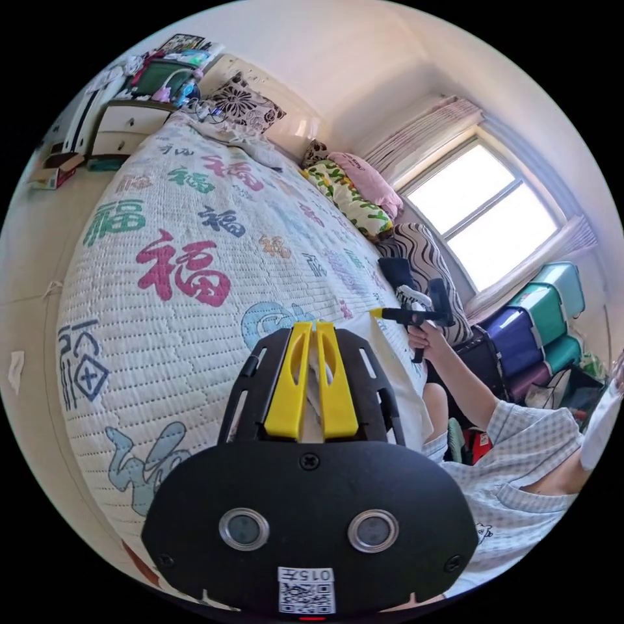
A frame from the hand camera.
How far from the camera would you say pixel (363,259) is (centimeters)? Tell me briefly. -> 72.9 centimetres, roughly.
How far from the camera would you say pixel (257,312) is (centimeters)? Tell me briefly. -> 21.9 centimetres, roughly.
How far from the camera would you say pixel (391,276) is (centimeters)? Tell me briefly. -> 87.9 centimetres, roughly.
